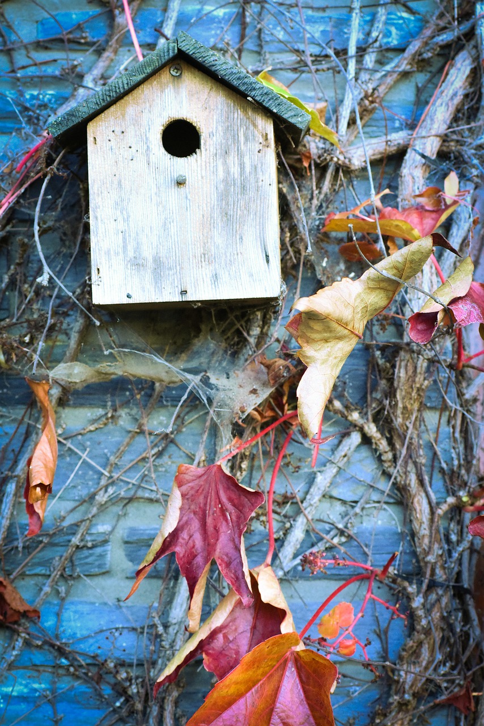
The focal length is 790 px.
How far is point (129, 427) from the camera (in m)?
0.832
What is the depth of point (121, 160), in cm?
68.5
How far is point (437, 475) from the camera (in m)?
0.841
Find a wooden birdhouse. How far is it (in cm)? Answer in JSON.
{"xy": [183, 178], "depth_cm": 68.2}
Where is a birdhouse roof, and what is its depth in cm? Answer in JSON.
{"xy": [199, 60], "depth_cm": 67.3}
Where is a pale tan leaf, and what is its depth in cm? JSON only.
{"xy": [344, 324], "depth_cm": 63.8}
